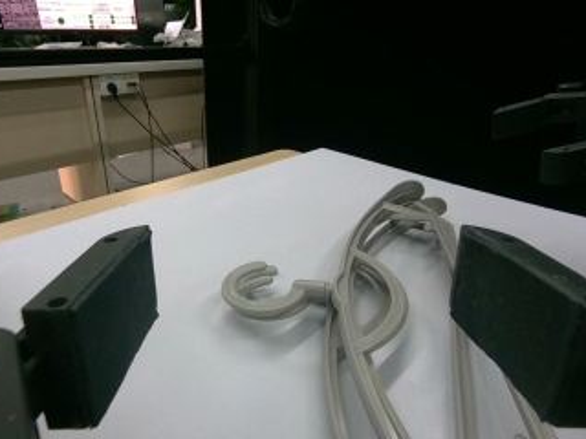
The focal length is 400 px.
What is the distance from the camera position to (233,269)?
38.1 centimetres

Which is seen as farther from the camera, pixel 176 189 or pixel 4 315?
pixel 176 189

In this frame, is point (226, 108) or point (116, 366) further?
point (226, 108)

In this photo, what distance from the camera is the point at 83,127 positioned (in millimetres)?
1586

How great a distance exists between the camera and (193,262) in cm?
38.7

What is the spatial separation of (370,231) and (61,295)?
1.214 ft

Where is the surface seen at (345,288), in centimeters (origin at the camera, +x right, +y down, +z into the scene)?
(4.2, 5.5, 32.3)

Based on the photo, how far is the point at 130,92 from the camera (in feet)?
5.410

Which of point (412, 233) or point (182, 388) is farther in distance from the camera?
point (412, 233)

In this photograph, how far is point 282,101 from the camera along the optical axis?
145.7cm

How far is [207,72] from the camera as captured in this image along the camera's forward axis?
147.7cm

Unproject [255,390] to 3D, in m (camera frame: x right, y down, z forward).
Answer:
(-0.024, 0.111, 0.256)

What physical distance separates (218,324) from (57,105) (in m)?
1.553

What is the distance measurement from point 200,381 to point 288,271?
0.146 m

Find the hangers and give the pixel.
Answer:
(361,302)

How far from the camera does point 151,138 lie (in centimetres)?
180.4

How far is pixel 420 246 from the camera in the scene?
0.435 metres

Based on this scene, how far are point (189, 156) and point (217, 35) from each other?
0.771 m
